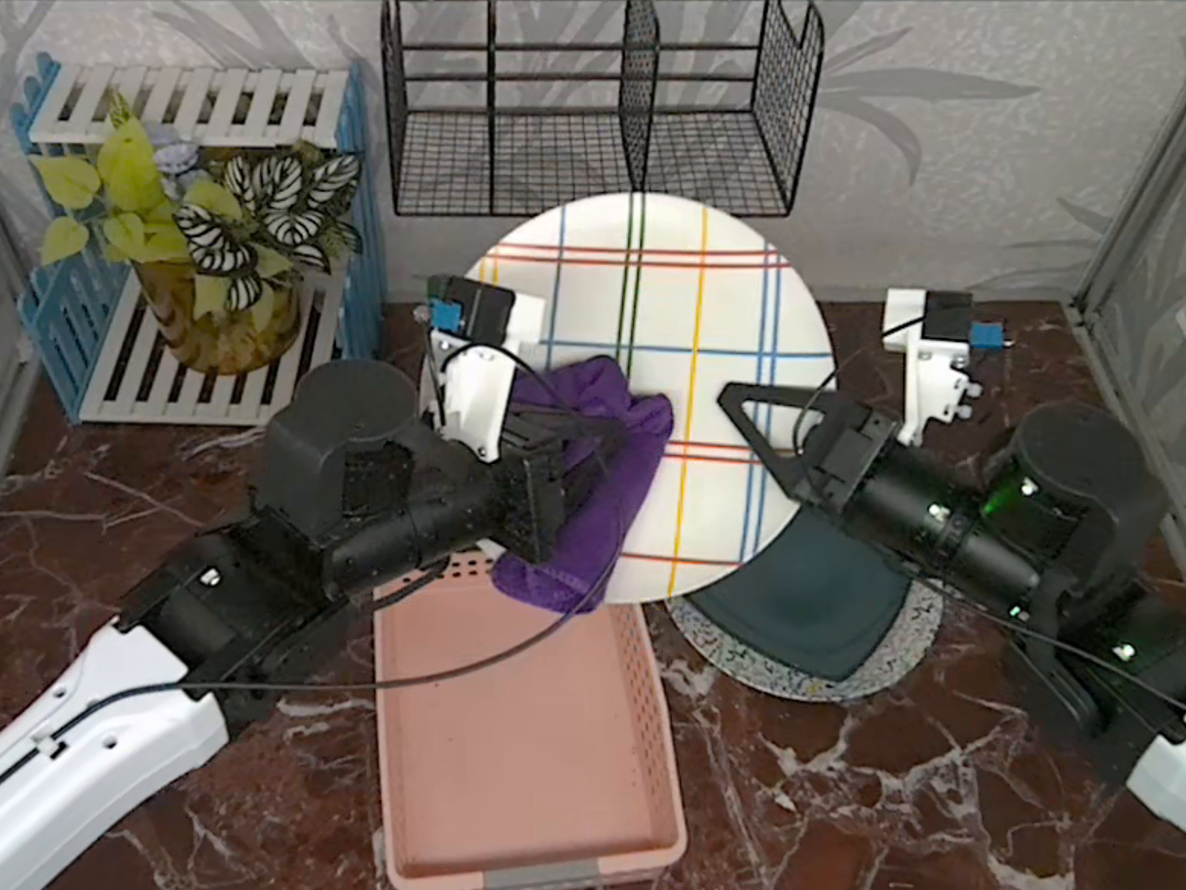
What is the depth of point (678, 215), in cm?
69.5
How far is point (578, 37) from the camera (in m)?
1.037
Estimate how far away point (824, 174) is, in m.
1.159
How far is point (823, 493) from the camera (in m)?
0.586
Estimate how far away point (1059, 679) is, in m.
0.531
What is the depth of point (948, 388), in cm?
62.4
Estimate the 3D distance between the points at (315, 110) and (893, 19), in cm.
53.3
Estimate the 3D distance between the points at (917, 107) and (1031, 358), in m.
0.297
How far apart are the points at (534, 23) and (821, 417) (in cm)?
55.5
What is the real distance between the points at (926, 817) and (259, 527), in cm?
62.1
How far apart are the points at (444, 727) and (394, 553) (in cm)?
39.9
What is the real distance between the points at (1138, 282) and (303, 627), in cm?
106.1
